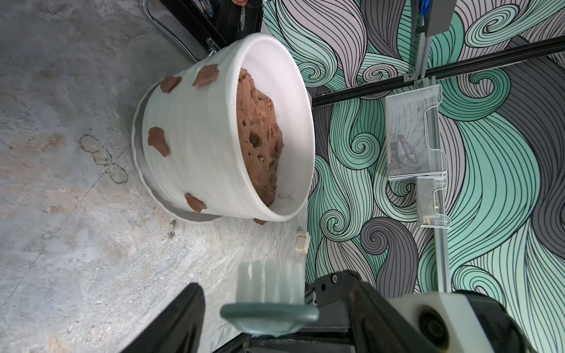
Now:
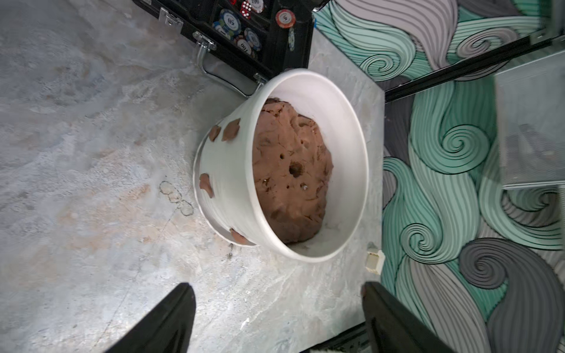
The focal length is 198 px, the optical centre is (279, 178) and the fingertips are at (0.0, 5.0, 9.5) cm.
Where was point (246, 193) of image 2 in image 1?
[228, 142]
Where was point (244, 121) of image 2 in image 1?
[225, 66]
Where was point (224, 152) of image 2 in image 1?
[193, 99]
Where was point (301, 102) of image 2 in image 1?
[261, 75]
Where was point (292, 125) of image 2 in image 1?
[252, 96]
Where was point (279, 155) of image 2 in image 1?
[242, 121]
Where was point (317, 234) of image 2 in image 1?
[272, 203]
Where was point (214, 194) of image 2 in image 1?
[171, 151]
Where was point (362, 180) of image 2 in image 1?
[311, 158]
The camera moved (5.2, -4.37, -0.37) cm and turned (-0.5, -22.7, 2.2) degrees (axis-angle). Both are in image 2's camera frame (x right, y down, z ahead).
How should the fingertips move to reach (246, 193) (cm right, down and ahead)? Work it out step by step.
Same point in image 1: (228, 142)
Lens distortion: small
Without the rotation = (228, 142) rotated by (0.5, 22.7, -2.2) degrees = (306, 141)
Disparity in x = 306 - 246 = 60 px
Pixels from centre = 306 - 279 = 27 px
Depth = (focal length * move right - pixels from centre * move ahead) / disparity = (198 * 5.2 - 27 * (-0.37)) / 60 = (1029.6 - (-9.99)) / 60 = 1039.59 / 60 = 17.3 cm
Right of the camera = (x - centre x) * depth / focal length = (246 - 279) * 17.3 / 198 = -2.9 cm
Down from the camera = (y - centre y) * depth / focal length = (193 - 178) * 17.3 / 198 = 1.3 cm
Offset = (right, down, depth) - fingertips = (-2.9, 1.3, 17.3) - (0.0, 5.0, 9.5) = (-2.9, -3.7, 7.8) cm
If I closed now, would that point be between the fingertips? no
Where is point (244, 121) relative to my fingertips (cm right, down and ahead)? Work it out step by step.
Same point in image 1: (225, 66)
Lens distortion: small
Without the rotation = (225, 66) rotated by (0.5, 22.7, -2.2) degrees = (301, 68)
Disparity in x = 301 - 244 = 57 px
Pixels from centre = 301 - 279 = 22 px
Depth = (focal length * move right - pixels from centre * move ahead) / disparity = (198 * 5.2 - 22 * (-0.37)) / 57 = (1029.6 - (-8.14)) / 57 = 1037.74 / 57 = 18.2 cm
Right of the camera ≈ -3.2 cm
Down from the camera ≈ -5.0 cm
Offset = (right, down, depth) - fingertips = (-3.2, -5.0, 18.2) - (0.0, 5.0, 9.5) = (-3.2, -10.0, 8.7) cm
If I closed now, would that point be between the fingertips? no
